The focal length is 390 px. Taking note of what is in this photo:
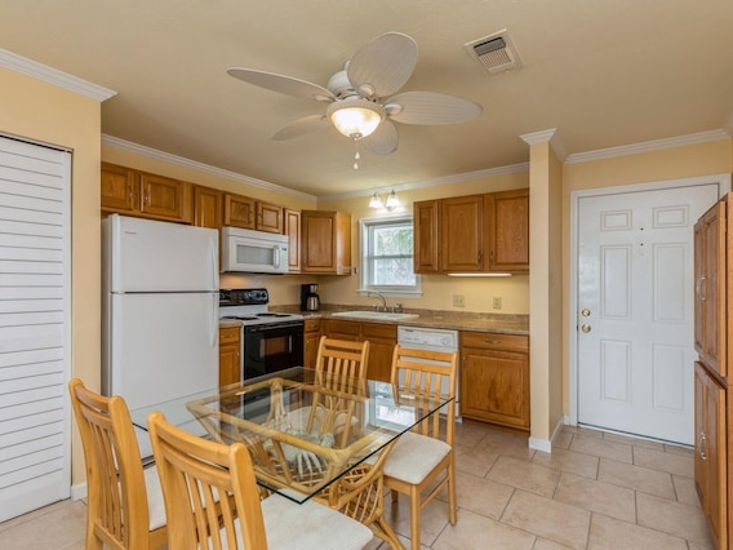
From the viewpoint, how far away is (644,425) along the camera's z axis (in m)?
3.30

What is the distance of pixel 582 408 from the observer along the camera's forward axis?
3539mm

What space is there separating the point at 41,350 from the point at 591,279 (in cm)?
404

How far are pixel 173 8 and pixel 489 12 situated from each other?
132 centimetres

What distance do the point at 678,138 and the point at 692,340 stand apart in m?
1.57

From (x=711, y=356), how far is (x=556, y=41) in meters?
1.61

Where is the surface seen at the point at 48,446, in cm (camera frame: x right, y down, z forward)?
(-179, 96, 216)

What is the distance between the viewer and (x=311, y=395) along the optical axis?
2.19 meters

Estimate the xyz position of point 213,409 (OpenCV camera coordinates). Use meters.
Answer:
(-0.77, 0.68, 1.95)

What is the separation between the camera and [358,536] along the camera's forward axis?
4.24 ft

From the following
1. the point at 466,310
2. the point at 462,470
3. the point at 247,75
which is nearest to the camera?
the point at 247,75

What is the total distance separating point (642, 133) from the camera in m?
3.01

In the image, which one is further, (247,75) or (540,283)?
(540,283)

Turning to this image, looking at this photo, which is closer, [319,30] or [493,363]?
[319,30]

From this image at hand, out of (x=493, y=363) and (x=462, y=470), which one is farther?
(x=493, y=363)

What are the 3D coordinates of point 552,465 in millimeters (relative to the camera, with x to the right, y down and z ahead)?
(1311, 1341, 2796)

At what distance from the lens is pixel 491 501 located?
7.61 feet

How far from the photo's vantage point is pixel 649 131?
296 cm

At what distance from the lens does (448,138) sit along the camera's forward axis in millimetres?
3104

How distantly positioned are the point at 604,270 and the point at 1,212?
424 cm

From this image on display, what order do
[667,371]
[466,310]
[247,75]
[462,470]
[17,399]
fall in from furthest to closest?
[466,310] > [667,371] > [462,470] > [17,399] > [247,75]

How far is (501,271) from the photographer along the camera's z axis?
3.60m

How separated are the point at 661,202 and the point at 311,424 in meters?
3.26
